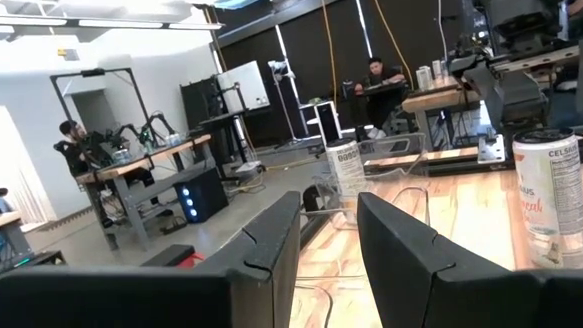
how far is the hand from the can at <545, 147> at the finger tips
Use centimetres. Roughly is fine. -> 32
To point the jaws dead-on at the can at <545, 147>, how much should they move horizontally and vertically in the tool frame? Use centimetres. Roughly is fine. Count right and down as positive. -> (24, 5)
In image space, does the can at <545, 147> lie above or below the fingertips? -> above
